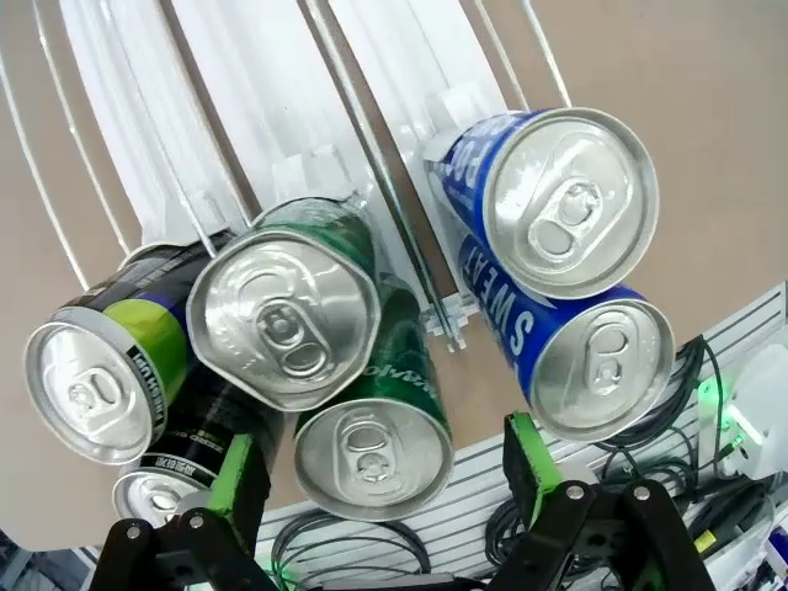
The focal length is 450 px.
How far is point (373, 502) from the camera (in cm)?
13.6
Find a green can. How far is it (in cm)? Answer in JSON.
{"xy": [283, 310], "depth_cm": 11.3}
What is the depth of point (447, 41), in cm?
20.8
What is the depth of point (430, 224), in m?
0.244
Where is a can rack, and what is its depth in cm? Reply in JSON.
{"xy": [156, 122], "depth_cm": 21.5}
